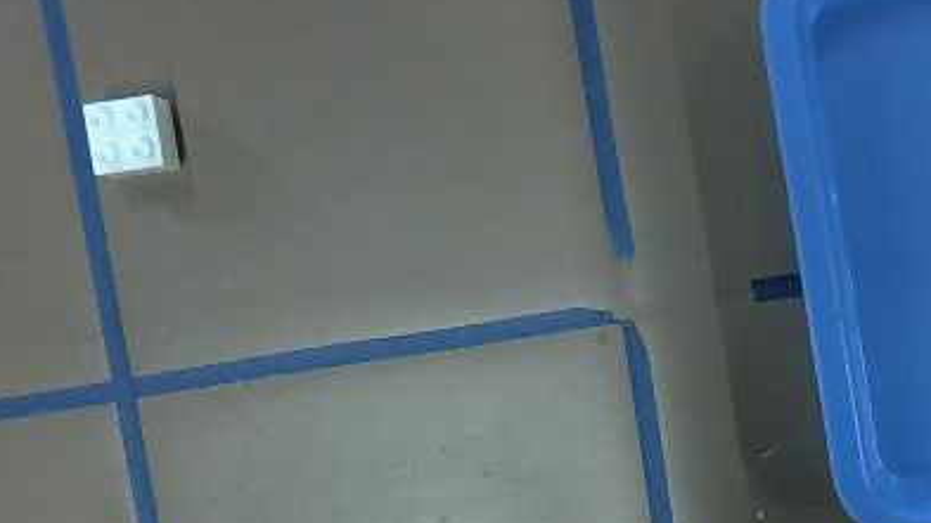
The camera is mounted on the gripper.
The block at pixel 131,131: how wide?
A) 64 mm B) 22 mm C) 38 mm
C
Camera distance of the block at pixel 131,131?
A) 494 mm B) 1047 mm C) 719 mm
A
